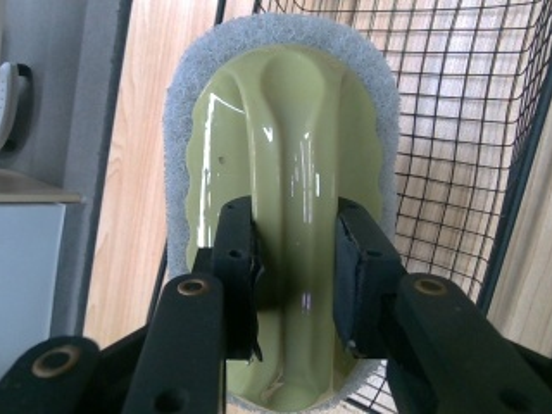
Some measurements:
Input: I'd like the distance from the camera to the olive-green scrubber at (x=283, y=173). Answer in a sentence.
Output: The camera is 8.9 centimetres from the olive-green scrubber at (x=283, y=173).
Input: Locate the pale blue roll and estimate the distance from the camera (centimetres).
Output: I can't tell, because I don't see any pale blue roll.
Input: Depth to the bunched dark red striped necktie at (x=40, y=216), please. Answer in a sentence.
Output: I can't answer that: there isn't a bunched dark red striped necktie in the photo.
